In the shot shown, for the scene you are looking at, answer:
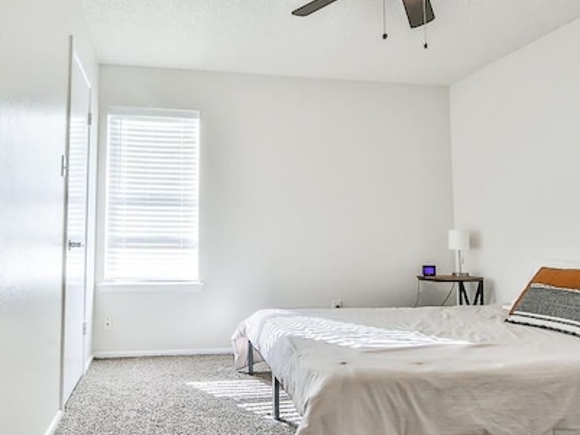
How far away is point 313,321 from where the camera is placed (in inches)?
109

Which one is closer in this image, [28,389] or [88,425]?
[28,389]

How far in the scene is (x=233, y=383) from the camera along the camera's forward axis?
309cm

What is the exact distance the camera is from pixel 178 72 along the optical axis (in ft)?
12.7

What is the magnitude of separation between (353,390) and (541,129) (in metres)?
2.92

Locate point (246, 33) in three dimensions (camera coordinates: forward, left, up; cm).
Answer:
(327, 34, 138)

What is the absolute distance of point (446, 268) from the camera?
181 inches

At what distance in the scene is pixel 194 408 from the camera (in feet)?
8.55

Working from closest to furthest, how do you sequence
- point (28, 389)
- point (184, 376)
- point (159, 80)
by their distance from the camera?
point (28, 389)
point (184, 376)
point (159, 80)

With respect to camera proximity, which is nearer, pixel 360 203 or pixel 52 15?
pixel 52 15

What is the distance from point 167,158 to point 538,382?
3.05 m

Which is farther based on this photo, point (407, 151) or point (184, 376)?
point (407, 151)

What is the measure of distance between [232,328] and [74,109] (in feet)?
7.57

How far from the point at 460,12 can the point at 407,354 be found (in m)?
2.39

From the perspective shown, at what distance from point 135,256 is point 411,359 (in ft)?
8.39

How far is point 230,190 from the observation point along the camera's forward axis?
3963 millimetres

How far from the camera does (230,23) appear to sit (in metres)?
3.10

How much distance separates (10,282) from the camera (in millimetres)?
1505

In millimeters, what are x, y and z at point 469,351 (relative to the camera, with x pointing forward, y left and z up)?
(2175, -801, -616)

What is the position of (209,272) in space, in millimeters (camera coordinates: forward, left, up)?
(3865, 739, -491)

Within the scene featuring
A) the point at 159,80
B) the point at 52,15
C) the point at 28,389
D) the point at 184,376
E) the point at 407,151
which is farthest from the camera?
the point at 407,151

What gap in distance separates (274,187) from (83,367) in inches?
87.1

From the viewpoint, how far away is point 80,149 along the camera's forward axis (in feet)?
9.03
